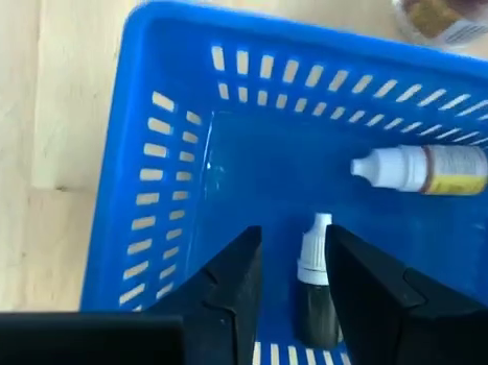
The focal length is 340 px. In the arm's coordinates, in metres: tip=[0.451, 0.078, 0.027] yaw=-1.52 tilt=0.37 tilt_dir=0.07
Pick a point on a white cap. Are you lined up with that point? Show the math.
White cap: pixel (317, 276)
Spot straight below the gripper: (295, 233)
Offset right in the picture: about 0.007 m
Offset up in the picture: about -0.013 m
Picture right, in the arm's axes = (cos(yaw), sin(yaw)) = (cos(-1.52), sin(-1.52)) = (0.051, -0.999)
Picture up, in the arm's axes = (-sin(yaw), cos(yaw)) = (0.999, 0.051)
Move = offset right * picture right + offset up * picture up = 0.007 * (0.051, -0.999) + (-0.013) * (0.999, 0.051) = (-0.013, -0.008) m
Target = tip + move = (0.451, 0.078) + (-0.013, -0.008) = (0.438, 0.070) m
Distance to move = sqrt((-0.013)^2 + (-0.008)^2) = 0.015 m
Lined up (within 0.02 m)? 0.015 < 0.02, so yes
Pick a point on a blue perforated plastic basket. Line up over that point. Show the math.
Blue perforated plastic basket: pixel (162, 156)
Spot straight below the gripper: (295, 233)
Offset right in the picture: about -0.043 m
Offset up in the picture: about 0.028 m
Picture right, in the arm's axes = (cos(yaw), sin(yaw)) = (cos(-1.52), sin(-1.52)) = (0.051, -0.999)
Picture up, in the arm's axes = (-sin(yaw), cos(yaw)) = (0.999, 0.051)
Move = offset right * picture right + offset up * picture up = -0.043 * (0.051, -0.999) + 0.028 * (0.999, 0.051) = (0.026, 0.044) m
Target = tip + move = (0.451, 0.078) + (0.026, 0.044) = (0.477, 0.122) m
Distance to move = sqrt(0.026^2 + 0.044^2) = 0.051 m
Lined up to begin with (within 0.02 m)? 0.051 >= 0.02, so no
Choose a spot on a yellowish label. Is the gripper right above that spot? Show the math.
Yellowish label: pixel (457, 180)
Spot straight below the gripper: (295, 233)
Offset right in the picture: about 0.058 m
Offset up in the picture: about 0.022 m
Picture right, in the arm's axes = (cos(yaw), sin(yaw)) = (cos(-1.52), sin(-1.52)) = (0.051, -0.999)
Picture up, in the arm's axes = (-sin(yaw), cos(yaw)) = (0.999, 0.051)
Move = offset right * picture right + offset up * picture up = 0.058 * (0.051, -0.999) + 0.022 * (0.999, 0.051) = (0.025, -0.057) m
Target = tip + move = (0.451, 0.078) + (0.025, -0.057) = (0.476, 0.021) m
Distance to move = sqrt(0.025^2 + (-0.057)^2) = 0.062 m
Lined up (within 0.02 m)? 0.062 >= 0.02, so no
